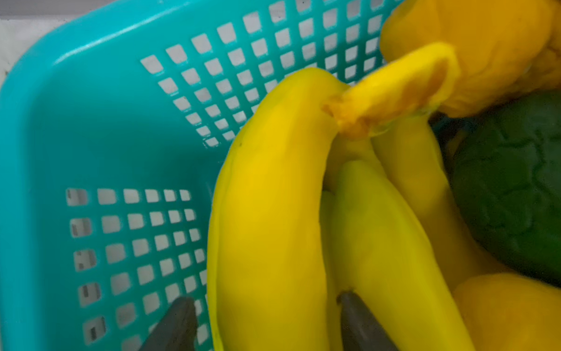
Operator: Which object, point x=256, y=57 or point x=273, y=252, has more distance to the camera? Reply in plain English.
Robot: Of the two, point x=256, y=57 and point x=273, y=252, the farther is point x=256, y=57.
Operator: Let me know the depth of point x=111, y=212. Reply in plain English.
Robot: Point x=111, y=212 is at a depth of 123 mm.
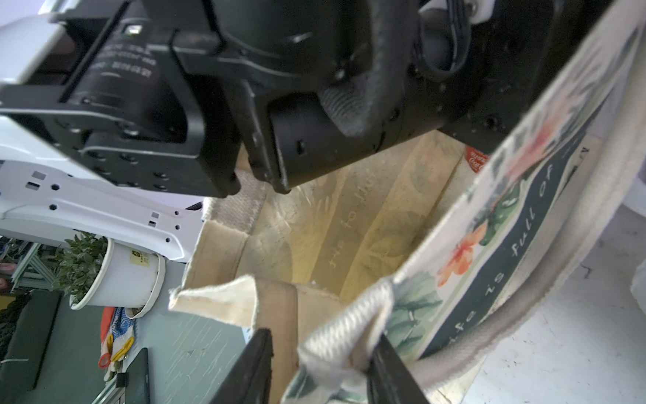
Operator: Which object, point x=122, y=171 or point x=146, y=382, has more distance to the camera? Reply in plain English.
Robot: Of the two, point x=122, y=171 and point x=146, y=382, the farther is point x=146, y=382.
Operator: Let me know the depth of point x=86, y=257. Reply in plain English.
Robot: Point x=86, y=257 is at a depth of 557 mm.
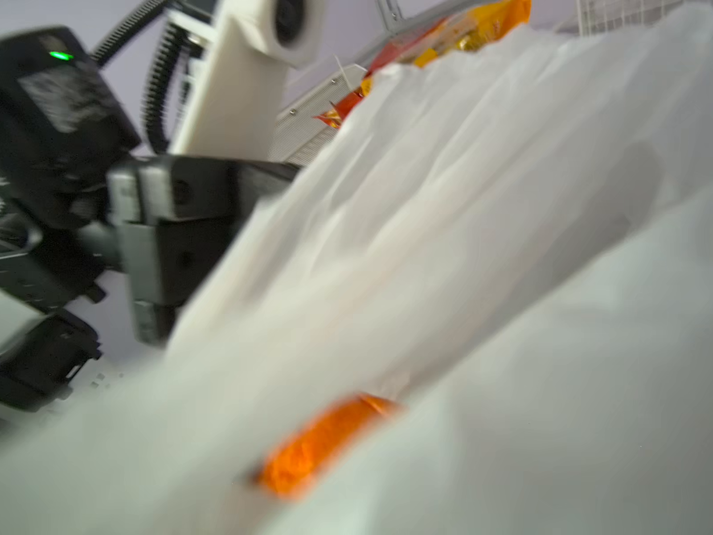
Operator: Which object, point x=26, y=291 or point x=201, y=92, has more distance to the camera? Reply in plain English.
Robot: Of the two, point x=26, y=291 and point x=201, y=92, the farther is point x=26, y=291.
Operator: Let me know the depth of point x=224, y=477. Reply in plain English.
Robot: Point x=224, y=477 is at a depth of 72 mm.
